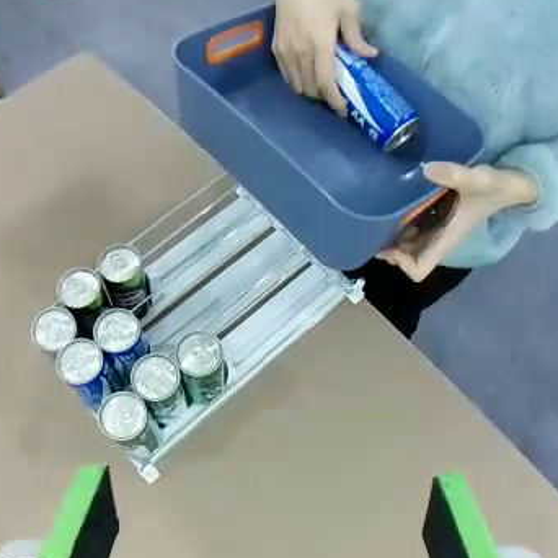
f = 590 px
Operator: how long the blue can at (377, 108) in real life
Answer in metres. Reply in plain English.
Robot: 0.105 meters or so.
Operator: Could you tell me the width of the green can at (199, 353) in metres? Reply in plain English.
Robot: Maybe 0.046 meters.
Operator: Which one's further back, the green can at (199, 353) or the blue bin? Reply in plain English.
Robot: That's the green can.
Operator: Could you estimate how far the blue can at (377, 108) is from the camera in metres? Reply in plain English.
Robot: Approximately 0.577 meters.
